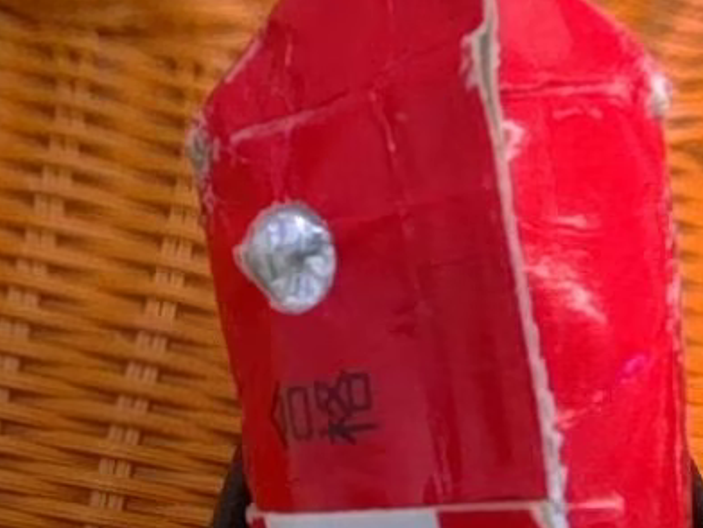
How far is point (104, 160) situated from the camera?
0.744 feet

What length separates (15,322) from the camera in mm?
215

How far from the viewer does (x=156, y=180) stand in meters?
0.227

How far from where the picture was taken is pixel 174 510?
0.685ft

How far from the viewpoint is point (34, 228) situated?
22.0cm

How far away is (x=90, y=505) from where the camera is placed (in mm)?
207

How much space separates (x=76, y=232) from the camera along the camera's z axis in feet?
0.725

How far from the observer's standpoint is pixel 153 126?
9.02 inches
